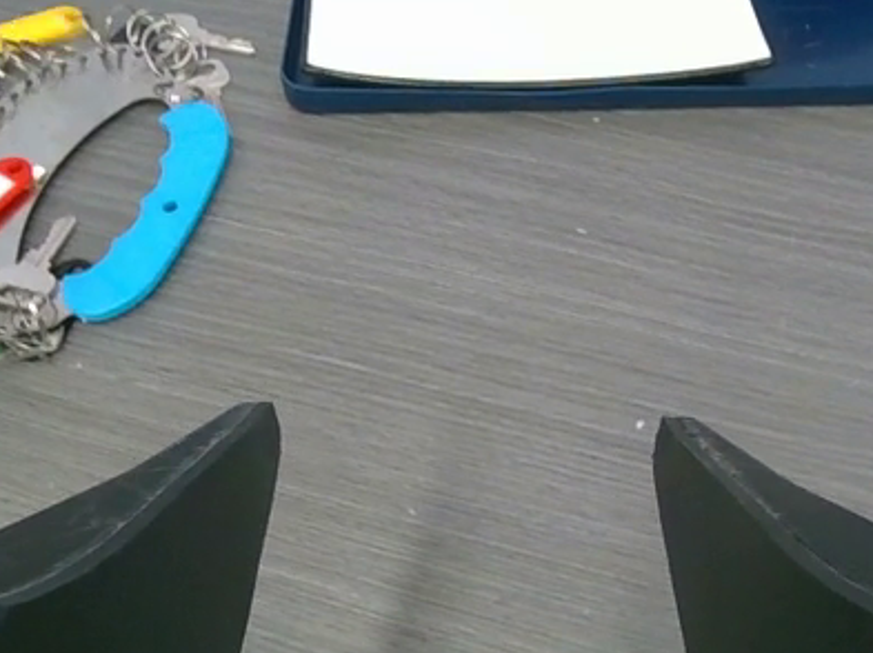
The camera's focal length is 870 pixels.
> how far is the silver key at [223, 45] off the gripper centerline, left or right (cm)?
12.3 centimetres to the left
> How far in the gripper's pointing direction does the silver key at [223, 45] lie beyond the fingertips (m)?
0.298 metres
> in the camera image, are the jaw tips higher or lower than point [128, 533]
higher
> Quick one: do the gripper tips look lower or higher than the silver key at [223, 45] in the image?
lower
